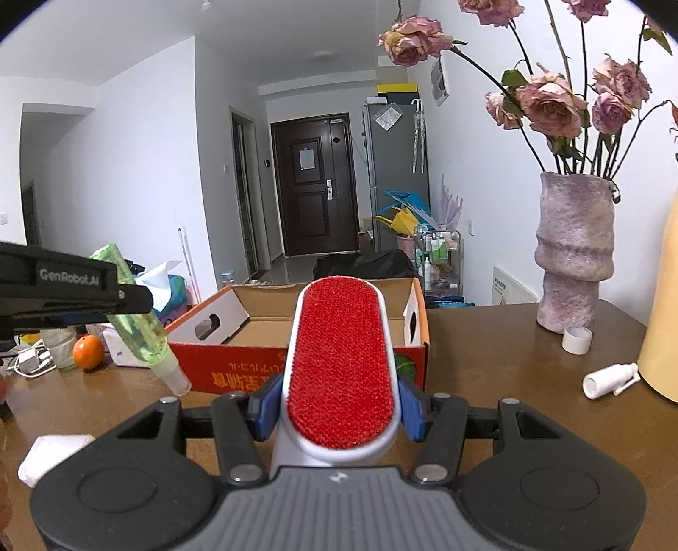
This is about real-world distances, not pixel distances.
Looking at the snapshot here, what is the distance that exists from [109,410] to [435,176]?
2.643 m

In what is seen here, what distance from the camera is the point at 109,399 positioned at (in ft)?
1.110

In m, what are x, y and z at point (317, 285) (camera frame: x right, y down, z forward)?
(-0.013, -0.012, 0.181)

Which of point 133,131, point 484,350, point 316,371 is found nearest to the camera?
point 316,371

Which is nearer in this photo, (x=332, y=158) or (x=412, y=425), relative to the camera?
(x=412, y=425)

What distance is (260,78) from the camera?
133.63 inches

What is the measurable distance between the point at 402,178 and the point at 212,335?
2.679 metres

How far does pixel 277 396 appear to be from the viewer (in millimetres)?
114

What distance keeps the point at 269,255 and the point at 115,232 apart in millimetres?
2053

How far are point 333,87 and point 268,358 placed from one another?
4.763 metres

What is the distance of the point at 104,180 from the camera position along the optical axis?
7.695 ft

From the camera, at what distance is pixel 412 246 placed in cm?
241.8

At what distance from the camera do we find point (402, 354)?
28.7cm

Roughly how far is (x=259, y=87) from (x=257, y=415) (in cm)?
492.8

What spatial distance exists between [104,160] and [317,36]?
254.2cm

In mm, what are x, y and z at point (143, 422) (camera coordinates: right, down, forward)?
(-55, 32, 71)

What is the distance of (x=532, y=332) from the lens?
419mm

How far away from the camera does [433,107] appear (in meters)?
2.049

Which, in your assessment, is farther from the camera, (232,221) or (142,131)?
(232,221)

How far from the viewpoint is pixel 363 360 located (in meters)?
0.134

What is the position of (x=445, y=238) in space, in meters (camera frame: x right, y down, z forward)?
(0.638, -0.413, 1.815)

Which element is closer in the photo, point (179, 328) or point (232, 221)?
point (179, 328)

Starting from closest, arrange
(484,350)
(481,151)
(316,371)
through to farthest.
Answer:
(316,371), (484,350), (481,151)
